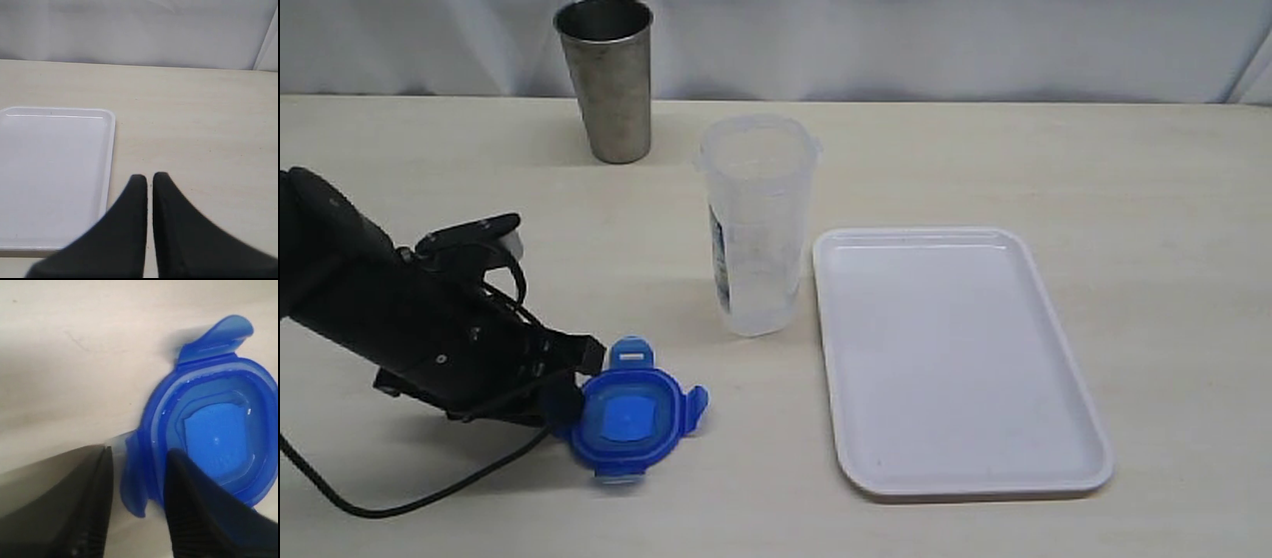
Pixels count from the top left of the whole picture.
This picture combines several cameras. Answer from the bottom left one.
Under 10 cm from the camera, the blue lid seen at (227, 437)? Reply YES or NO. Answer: NO
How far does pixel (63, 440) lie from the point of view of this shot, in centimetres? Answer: approximately 11.8 cm
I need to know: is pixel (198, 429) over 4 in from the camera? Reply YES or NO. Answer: YES
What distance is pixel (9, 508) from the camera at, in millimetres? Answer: approximately 113 mm
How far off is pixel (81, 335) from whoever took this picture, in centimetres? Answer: approximately 11.5 cm
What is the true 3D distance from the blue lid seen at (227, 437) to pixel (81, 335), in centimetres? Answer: approximately 8.8 cm
